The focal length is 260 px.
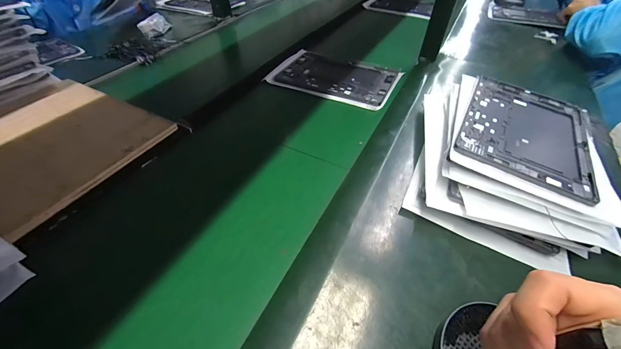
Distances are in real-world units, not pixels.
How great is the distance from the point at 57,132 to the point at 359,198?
1.686 feet

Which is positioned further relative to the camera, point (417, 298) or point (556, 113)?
point (556, 113)

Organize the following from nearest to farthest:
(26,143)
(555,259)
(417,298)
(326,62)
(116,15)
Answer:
(417,298), (555,259), (26,143), (326,62), (116,15)

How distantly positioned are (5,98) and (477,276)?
849 millimetres

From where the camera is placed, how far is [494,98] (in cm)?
45.5

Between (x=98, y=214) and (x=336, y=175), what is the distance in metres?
0.348

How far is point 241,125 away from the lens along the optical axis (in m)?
0.916

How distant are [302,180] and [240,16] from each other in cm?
78.5

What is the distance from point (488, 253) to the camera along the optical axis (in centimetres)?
32.2

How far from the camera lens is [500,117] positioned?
415 mm

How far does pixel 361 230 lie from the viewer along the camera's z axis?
33.4 cm

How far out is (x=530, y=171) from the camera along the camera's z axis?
333 mm

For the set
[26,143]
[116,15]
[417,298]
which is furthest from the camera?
[116,15]

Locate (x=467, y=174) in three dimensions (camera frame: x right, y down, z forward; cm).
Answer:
(20.4, -0.1, 33.9)

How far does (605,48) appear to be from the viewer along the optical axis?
0.634 meters

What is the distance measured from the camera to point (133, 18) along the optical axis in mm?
945

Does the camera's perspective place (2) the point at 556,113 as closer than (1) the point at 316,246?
No

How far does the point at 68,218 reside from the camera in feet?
1.163

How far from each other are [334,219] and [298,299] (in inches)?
4.28

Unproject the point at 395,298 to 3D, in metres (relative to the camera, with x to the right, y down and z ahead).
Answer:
(0.092, 0.134, 0.281)

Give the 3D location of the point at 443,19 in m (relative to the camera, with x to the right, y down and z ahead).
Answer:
(0.295, -0.345, 0.581)

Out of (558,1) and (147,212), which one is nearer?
(147,212)

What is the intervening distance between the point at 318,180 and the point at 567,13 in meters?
1.023
